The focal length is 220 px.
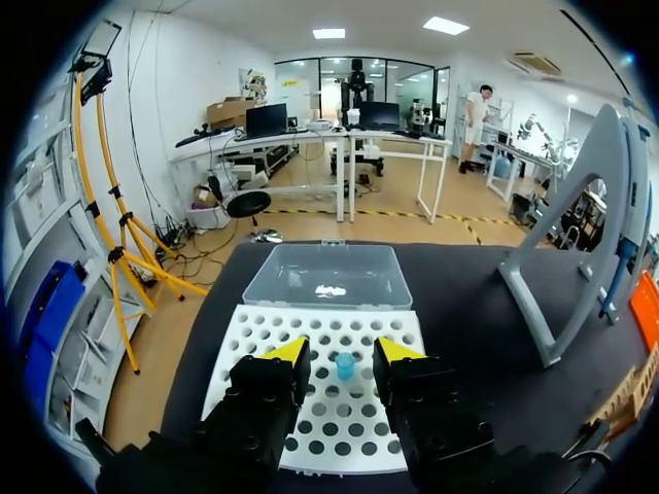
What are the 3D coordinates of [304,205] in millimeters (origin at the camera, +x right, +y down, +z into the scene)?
(-351, -513, 2079)

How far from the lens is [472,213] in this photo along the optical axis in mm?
1994

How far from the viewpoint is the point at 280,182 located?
2.659 meters

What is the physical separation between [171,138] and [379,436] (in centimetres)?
261.7

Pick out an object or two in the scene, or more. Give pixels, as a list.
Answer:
- white tip rack (258, 351)

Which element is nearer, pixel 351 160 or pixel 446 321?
pixel 446 321

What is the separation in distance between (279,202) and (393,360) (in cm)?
226.2

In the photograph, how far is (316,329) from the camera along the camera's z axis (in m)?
0.133

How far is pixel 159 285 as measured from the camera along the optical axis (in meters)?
1.248

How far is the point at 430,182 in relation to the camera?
2594 millimetres

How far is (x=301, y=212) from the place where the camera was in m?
1.972

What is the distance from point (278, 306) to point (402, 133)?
168.4 centimetres

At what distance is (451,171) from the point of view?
3099mm

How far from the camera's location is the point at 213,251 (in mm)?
1549

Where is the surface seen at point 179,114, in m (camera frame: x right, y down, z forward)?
(-1.745, -1.558, 1.498)

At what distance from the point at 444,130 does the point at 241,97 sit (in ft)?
13.666

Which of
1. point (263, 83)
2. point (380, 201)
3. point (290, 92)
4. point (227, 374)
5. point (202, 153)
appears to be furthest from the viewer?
point (290, 92)

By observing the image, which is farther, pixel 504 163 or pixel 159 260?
pixel 504 163
